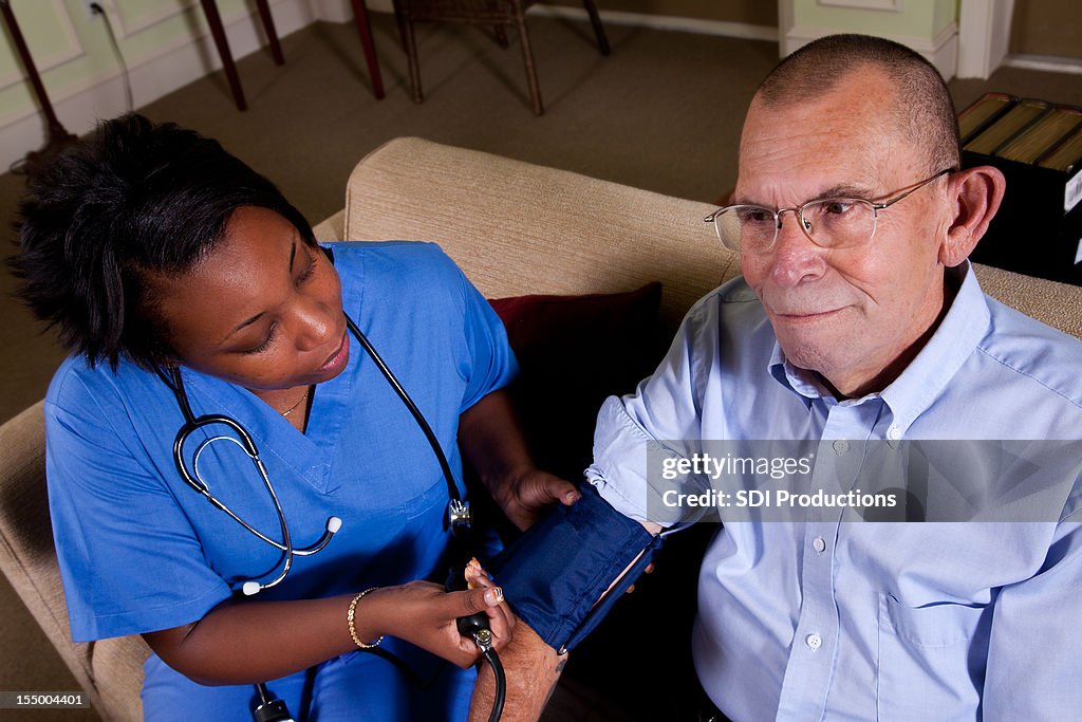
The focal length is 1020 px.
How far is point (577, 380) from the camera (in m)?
1.380
